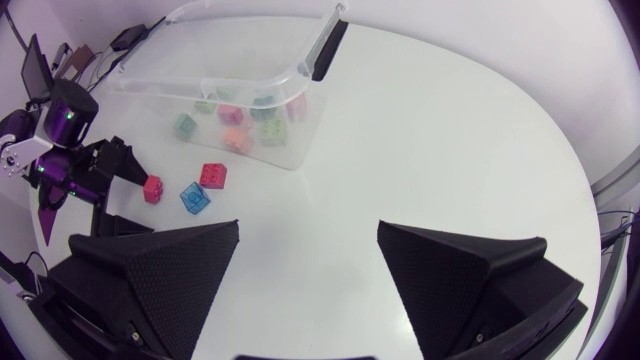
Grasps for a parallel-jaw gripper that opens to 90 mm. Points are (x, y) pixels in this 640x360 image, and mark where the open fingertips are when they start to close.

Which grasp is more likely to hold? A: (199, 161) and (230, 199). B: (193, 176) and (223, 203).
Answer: B

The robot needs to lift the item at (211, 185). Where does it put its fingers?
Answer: [[195, 180], [219, 198]]

